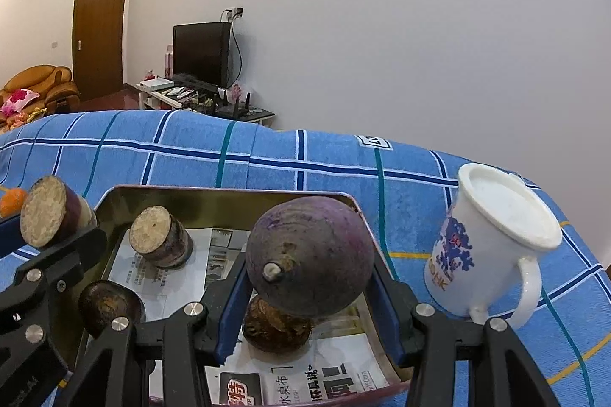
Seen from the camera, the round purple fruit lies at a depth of 8.3 centimetres.
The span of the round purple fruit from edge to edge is 4.8 centimetres.
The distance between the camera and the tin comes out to 19.3 centimetres.
